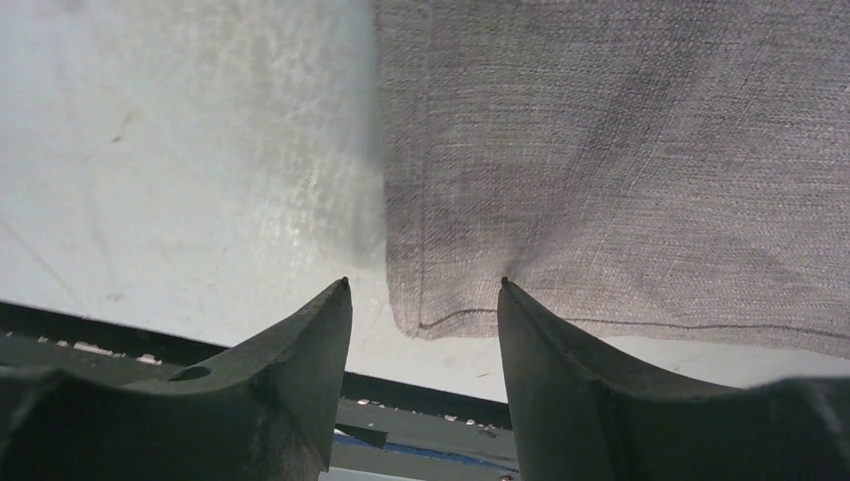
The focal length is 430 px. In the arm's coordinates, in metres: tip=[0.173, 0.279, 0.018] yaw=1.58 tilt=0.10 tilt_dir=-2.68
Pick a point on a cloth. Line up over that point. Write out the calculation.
Cloth: at (617, 132)
Going straight down, the gripper lands at: (425, 272)
Error right in the picture: about 0.051 m
Error up in the picture: about 0.059 m
Picture right, in the arm's axes = (cos(yaw), sin(yaw)) = (cos(1.58), sin(1.58)) = (-0.009, 1.000)
Picture up, in the arm's axes = (-sin(yaw), cos(yaw)) = (-1.000, -0.009)
Move = error right * picture right + error up * picture up = 0.051 * (-0.009, 1.000) + 0.059 * (-1.000, -0.009) = (-0.059, 0.050) m
Goal = tip + move = (0.173, 0.279) + (-0.059, 0.050) = (0.114, 0.329) m
Distance to move = sqrt((-0.059)^2 + 0.050^2) = 0.077 m
Lined up already (within 0.02 m)? 0.077 >= 0.02, so no
